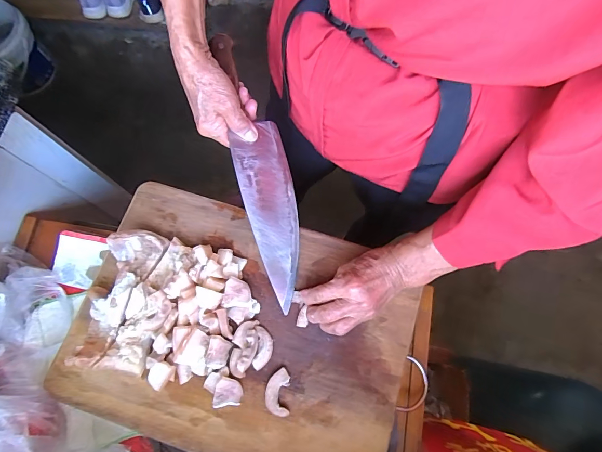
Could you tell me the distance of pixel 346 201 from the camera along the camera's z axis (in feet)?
2.454

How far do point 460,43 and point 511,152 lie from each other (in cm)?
13.0

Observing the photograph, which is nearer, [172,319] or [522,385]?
[172,319]

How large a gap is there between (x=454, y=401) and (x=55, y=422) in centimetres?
62.5

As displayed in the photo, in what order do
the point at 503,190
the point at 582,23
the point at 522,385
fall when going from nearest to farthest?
the point at 582,23 < the point at 503,190 < the point at 522,385

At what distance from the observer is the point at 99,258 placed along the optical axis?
0.473 metres

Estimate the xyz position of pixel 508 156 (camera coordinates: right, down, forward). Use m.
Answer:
(0.175, -0.058, 0.295)

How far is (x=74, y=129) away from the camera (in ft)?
4.237

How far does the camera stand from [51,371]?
40.9 cm

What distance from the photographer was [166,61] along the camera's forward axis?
49.95 inches

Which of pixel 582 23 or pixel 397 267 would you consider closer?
pixel 582 23

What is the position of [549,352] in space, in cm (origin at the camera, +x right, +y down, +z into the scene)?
(75.8, 38.5, 108.3)

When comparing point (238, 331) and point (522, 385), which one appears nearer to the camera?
point (238, 331)

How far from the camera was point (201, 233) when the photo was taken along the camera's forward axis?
0.456m

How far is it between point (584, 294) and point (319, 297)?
1.221 metres

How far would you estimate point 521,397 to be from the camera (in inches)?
26.28

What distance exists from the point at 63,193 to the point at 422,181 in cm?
54.9

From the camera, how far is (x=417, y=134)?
31.4 cm

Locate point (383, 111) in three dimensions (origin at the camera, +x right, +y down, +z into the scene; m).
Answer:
(0.073, -0.101, 0.307)

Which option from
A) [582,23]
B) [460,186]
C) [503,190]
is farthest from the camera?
[460,186]

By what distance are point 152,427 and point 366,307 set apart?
0.276 meters

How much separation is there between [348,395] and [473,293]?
0.880m

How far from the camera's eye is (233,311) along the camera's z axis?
1.382 ft
